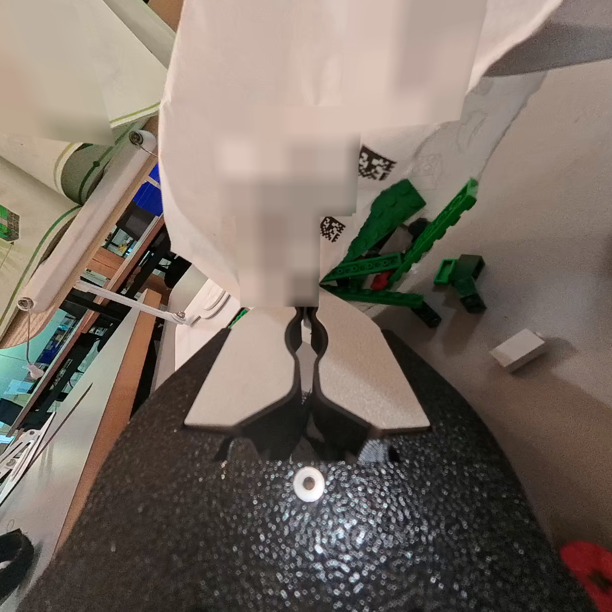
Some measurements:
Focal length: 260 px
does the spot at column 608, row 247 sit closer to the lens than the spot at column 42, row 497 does yes
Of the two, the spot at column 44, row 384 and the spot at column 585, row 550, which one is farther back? Probably the spot at column 44, row 384.
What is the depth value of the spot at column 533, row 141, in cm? Looks like 14.7 cm.
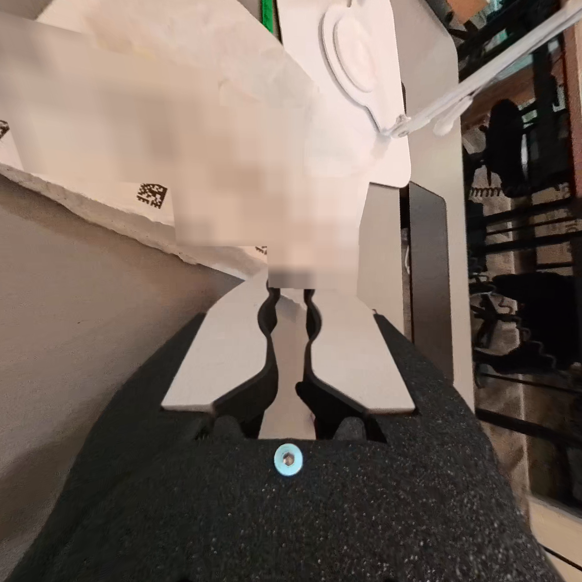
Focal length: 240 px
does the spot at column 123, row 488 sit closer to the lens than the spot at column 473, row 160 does yes
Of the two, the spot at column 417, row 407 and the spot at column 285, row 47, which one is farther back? Probably the spot at column 285, row 47.
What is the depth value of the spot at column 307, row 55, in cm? Looks like 20.1 cm.
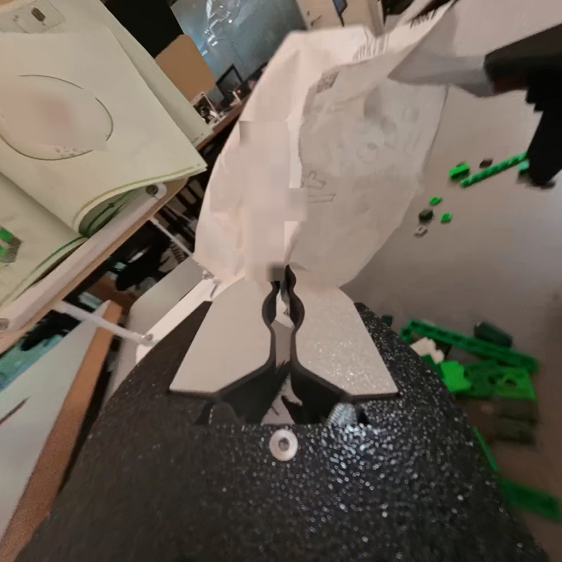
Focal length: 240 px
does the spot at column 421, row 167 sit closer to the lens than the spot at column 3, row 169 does yes
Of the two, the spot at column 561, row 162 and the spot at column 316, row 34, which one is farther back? Probably the spot at column 316, row 34.
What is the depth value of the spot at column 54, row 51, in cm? Looks like 21.8 cm.
